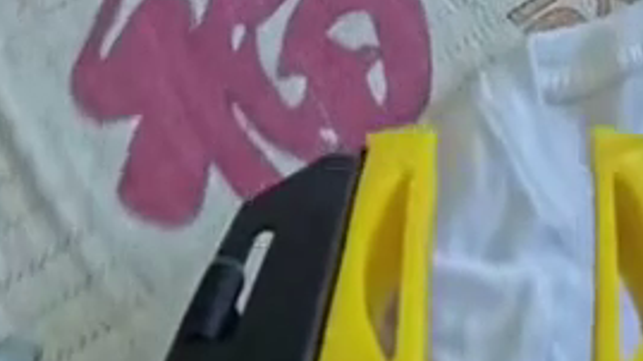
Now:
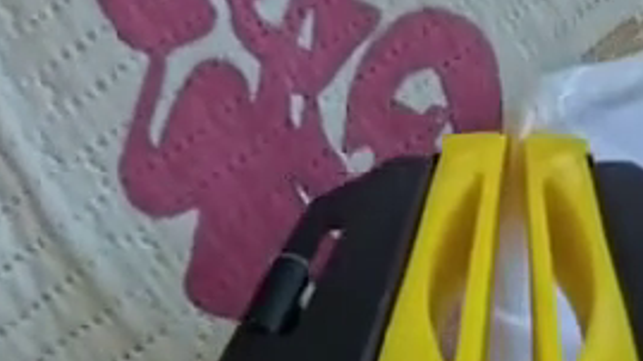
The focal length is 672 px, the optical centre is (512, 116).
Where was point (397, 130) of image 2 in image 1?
[330, 61]
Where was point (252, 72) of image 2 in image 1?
[199, 3]
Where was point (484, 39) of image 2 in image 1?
out of view
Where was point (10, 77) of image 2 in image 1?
out of view
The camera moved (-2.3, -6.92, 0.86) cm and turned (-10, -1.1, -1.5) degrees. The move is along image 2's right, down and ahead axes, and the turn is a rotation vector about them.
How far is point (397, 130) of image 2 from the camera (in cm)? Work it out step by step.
In image 1: (330, 61)
Lens distortion: small
Without the rotation = (330, 61) rotated by (10, 1.1, 1.5) degrees = (342, -64)
Disparity in y = -64 - 130 = -194 px
Pixels from centre = -64 - 116 = -180 px
Depth = (focal length * move down - pixels from centre * move ahead) / disparity = (672 * (-6.92) - (-180) * 0.86) / (-194) = (-4650.24 - (-154.8)) / (-194) = -4495.44 / (-194) = 23.2 cm
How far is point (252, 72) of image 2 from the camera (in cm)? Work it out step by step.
In image 1: (199, 3)
Lens distortion: too large to triangulate
Estimated depth: about 21.2 cm
